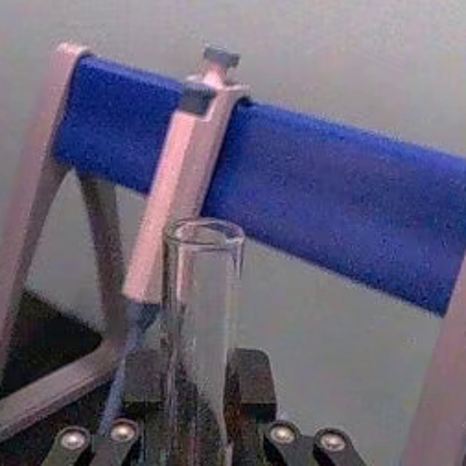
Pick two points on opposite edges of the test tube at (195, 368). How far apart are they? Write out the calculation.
True size: about 1.2 cm
Edges: (165, 367), (228, 370)
Size in pixels = sqrt((228 - 165)^2 + (370 - 367)^2) = 63 px
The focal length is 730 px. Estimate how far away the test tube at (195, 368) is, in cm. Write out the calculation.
Distance from the camera = focal length * true size / size in pixels = 730 * 1.2 / 63 = 13.9 cm
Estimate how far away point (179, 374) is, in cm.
14.1
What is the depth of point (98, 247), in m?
0.548
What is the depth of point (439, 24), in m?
0.416
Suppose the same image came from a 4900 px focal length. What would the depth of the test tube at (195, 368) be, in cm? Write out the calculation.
Distance from the camera = focal length * true size / size in pixels = 4900 * 1.2 / 63 = 93.3 cm
